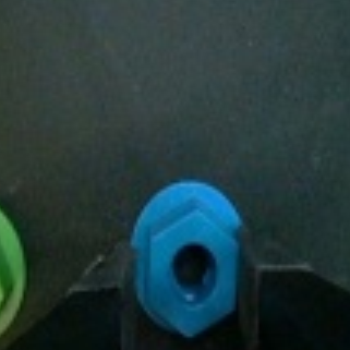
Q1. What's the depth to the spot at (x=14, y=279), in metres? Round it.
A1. 0.13 metres

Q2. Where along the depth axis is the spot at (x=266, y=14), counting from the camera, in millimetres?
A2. 135 millimetres

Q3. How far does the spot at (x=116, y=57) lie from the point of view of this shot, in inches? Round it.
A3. 5 inches

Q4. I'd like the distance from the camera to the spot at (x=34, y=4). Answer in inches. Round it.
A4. 5 inches

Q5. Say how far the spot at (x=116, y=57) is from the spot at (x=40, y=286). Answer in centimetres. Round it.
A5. 5 centimetres

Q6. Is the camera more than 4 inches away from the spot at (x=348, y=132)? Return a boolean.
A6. true

